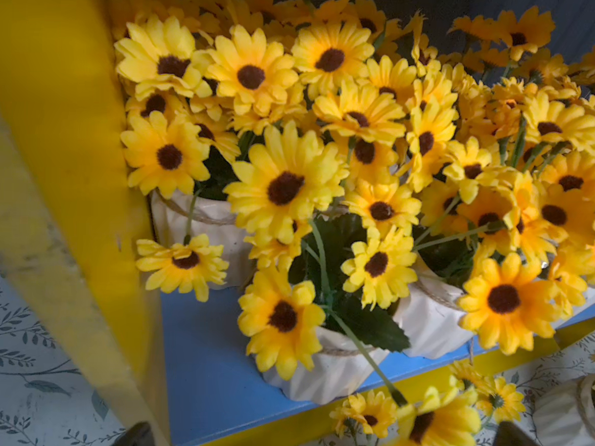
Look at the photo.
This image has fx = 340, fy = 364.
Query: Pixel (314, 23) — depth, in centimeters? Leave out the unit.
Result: 16.7
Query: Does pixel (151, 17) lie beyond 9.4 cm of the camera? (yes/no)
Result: yes
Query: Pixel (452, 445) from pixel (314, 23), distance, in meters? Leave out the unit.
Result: 0.173
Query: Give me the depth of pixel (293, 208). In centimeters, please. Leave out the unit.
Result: 10.7
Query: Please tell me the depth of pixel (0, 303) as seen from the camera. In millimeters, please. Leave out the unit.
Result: 372
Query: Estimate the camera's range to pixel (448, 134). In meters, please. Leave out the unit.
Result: 0.158
